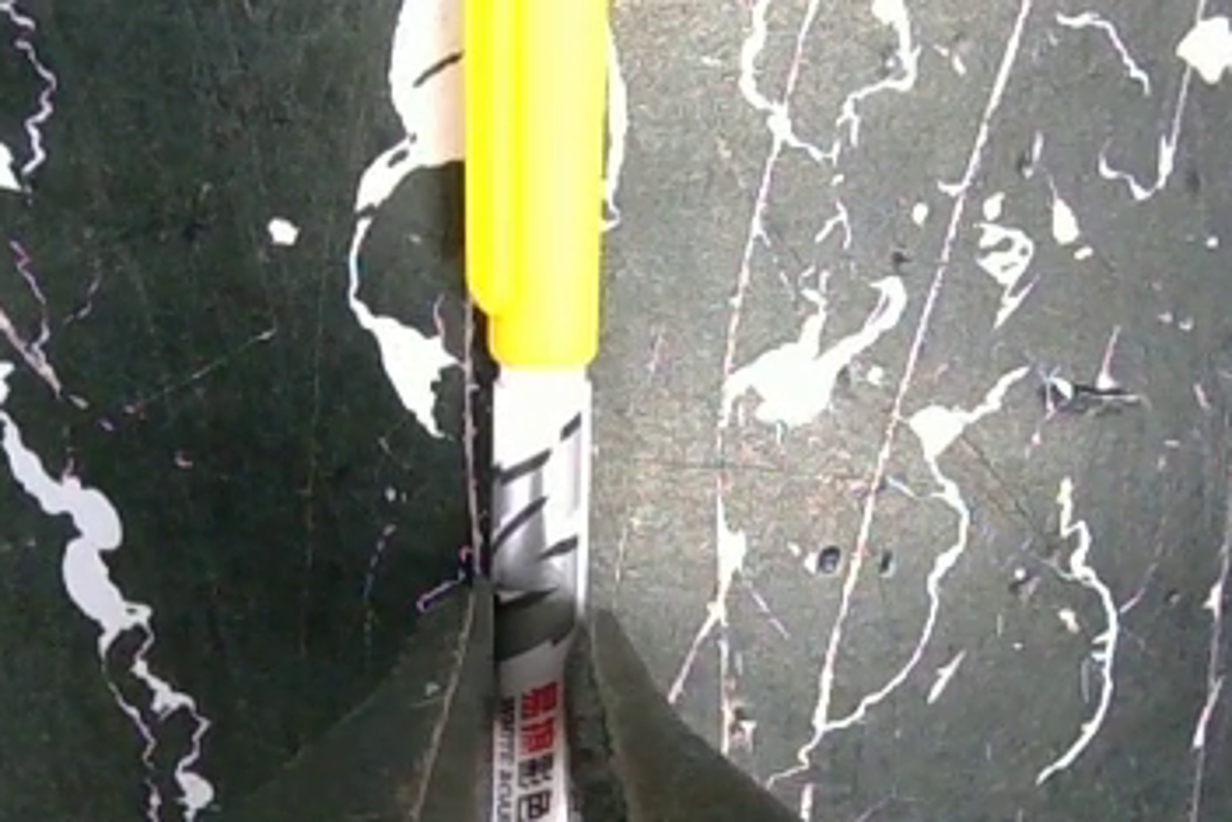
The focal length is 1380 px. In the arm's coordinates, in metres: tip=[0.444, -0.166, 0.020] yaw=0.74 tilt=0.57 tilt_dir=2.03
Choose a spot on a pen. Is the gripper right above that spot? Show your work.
Pen: pixel (533, 519)
Spot straight below the gripper: (528, 623)
Offset right in the image ≈ -0.001 m
Offset up in the image ≈ 0.014 m
Image right, in the arm's axes = (cos(yaw), sin(yaw)) = (cos(0.74), sin(0.74)) = (0.738, 0.674)
Image up, in the arm's axes = (-sin(yaw), cos(yaw)) = (-0.674, 0.738)
Move = offset right * image right + offset up * image up = -0.001 * (0.738, 0.674) + 0.014 * (-0.674, 0.738) = (-0.010, 0.010) m
Goal = tip + move = (0.444, -0.166) + (-0.010, 0.010) = (0.434, -0.156) m
Distance to move = sqrt((-0.010)^2 + 0.010^2) = 0.014 m
Lined up (within 0.02 m)? 0.014 < 0.02, so yes
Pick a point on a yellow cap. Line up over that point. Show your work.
Yellow cap: pixel (540, 145)
Spot straight below the gripper: (528, 623)
Offset right in the image ≈ 0.000 m
Offset up in the image ≈ 0.052 m
Image right, in the arm's axes = (cos(yaw), sin(yaw)) = (cos(0.74), sin(0.74)) = (0.738, 0.674)
Image up, in the arm's axes = (-sin(yaw), cos(yaw)) = (-0.674, 0.738)
Move = offset right * image right + offset up * image up = 0.000 * (0.738, 0.674) + 0.052 * (-0.674, 0.738) = (-0.035, 0.038) m
Goal = tip + move = (0.444, -0.166) + (-0.035, 0.038) = (0.409, -0.128) m
Distance to move = sqrt((-0.035)^2 + 0.038^2) = 0.052 m
Lined up to begin with (within 0.02 m)? 0.052 >= 0.02, so no
